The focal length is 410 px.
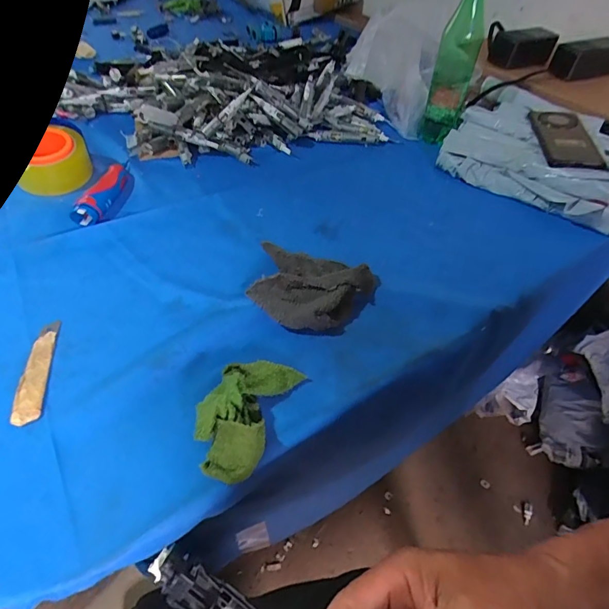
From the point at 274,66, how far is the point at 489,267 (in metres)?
0.55

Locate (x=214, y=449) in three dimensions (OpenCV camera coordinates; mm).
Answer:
(-69, 110, 314)

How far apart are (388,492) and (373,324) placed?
2.101 ft

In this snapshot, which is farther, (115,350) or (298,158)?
(298,158)

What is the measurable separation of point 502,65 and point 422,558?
2.749ft

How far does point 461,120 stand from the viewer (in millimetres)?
682

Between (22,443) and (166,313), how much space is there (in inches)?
6.65

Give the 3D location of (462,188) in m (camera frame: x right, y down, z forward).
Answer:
(0.241, -0.176, 0.626)

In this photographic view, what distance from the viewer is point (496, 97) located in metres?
0.70

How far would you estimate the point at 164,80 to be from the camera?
71.3 cm

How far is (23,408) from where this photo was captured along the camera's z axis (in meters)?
0.35

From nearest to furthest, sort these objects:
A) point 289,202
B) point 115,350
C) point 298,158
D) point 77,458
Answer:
point 77,458 → point 115,350 → point 289,202 → point 298,158

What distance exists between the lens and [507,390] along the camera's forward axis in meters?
1.01

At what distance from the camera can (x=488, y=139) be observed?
0.65m

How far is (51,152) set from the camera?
1.882ft

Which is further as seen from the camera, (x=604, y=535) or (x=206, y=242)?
(x=206, y=242)

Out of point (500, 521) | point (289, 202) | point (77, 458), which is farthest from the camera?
point (500, 521)

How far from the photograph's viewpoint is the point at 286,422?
36.2 centimetres

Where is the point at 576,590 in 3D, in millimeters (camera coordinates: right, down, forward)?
(145, 152, 219)

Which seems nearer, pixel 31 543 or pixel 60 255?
pixel 31 543

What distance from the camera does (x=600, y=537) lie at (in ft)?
0.83

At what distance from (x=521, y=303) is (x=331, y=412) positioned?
27.8 centimetres

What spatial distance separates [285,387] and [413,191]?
1.246 feet
